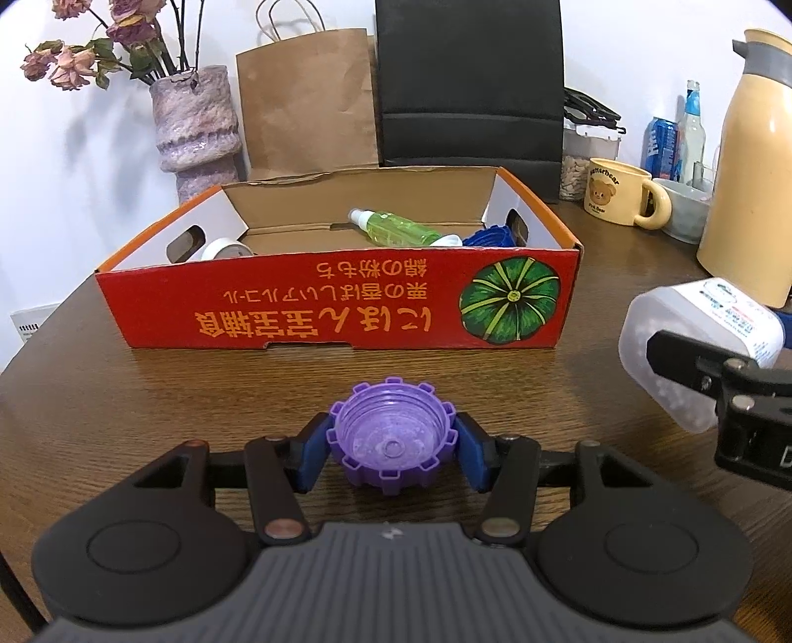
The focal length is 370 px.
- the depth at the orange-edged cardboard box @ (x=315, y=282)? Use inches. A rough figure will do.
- About 8 inches.
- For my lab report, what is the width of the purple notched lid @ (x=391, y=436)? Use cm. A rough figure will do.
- About 5 centimetres.
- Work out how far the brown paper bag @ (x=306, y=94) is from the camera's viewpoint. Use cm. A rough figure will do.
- About 44 centimetres.
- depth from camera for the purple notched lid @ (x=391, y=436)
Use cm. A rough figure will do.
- About 15 centimetres.
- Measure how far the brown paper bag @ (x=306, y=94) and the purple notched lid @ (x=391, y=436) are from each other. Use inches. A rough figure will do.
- About 19 inches.
